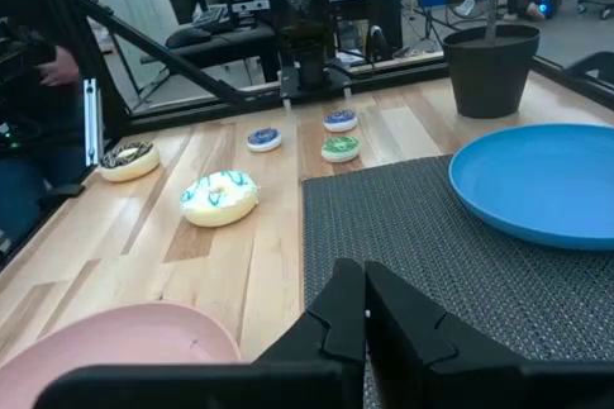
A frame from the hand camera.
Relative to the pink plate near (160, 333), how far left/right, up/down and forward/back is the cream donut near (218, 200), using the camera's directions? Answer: Right: 0.5 inches; up: 3.9 inches; forward: 4.8 inches
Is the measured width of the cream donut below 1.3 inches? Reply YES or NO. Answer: NO
